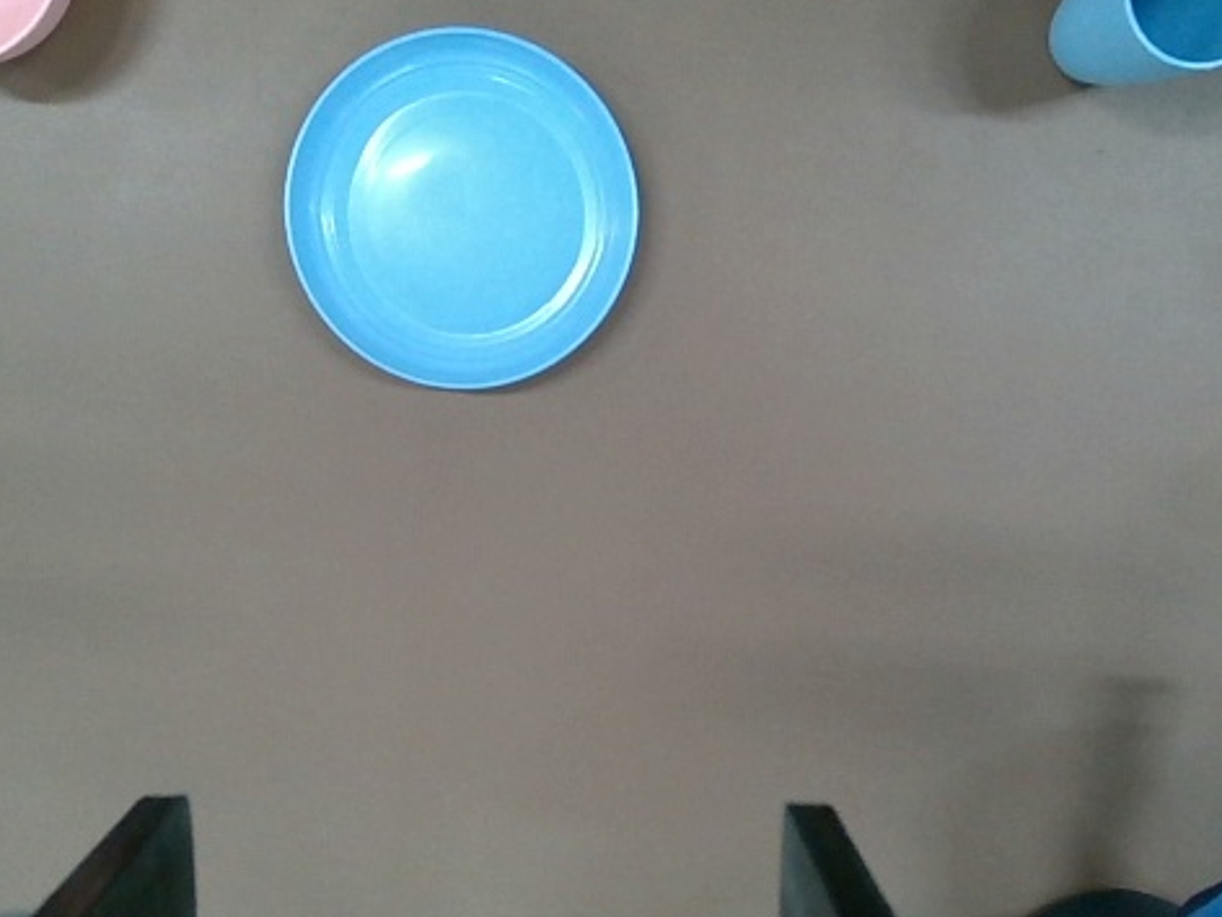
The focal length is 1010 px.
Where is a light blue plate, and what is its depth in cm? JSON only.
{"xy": [462, 203], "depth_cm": 57.7}
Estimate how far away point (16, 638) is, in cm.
63.3
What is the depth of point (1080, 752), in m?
0.640
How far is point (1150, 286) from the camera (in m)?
0.589
